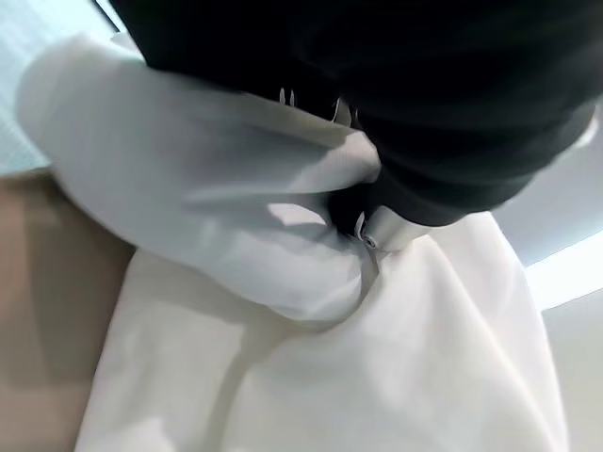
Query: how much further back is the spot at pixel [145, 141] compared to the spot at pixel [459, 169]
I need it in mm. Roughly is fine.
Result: 23
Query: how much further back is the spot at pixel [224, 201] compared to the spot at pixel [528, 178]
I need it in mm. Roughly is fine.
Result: 21
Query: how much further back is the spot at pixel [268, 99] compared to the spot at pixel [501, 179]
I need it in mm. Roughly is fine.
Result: 26
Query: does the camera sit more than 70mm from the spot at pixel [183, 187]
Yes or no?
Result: yes
